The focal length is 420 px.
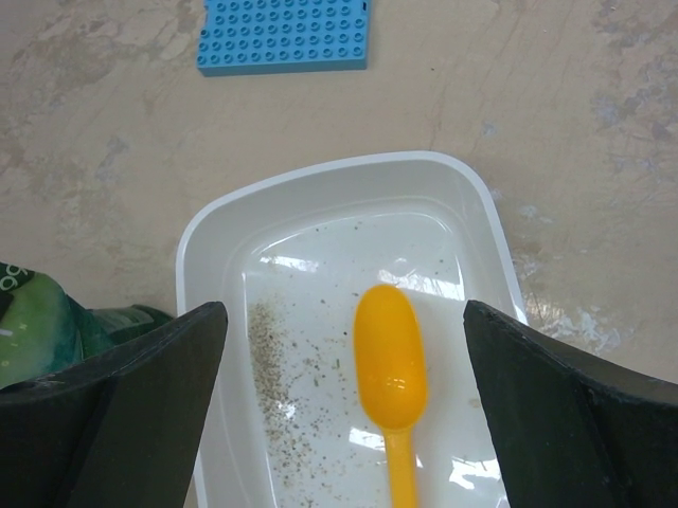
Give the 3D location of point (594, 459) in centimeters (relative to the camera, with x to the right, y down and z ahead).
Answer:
(4.3, 3.5, 7.2)

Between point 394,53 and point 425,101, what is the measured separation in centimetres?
6.6

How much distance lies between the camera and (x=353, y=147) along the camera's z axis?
43.5 cm

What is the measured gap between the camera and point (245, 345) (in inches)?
16.70

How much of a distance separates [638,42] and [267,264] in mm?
424

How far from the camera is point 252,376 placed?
0.42m

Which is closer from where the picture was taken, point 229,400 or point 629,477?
point 629,477

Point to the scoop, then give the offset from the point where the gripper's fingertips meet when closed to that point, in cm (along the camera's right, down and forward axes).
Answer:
(390,355), offset (3.7, 6.0, 19.3)

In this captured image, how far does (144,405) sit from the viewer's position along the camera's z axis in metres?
0.09

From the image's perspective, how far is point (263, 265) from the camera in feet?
1.41

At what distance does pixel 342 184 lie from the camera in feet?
1.22

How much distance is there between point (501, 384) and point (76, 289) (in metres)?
0.50

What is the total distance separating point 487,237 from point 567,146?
5.88 inches

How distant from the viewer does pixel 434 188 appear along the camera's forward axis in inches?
15.16

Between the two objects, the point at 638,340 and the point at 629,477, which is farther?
the point at 638,340

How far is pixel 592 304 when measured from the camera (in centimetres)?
37.3

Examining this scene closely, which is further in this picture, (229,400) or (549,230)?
(229,400)

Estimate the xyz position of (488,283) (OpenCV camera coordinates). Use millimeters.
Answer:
(126, 20, 370)
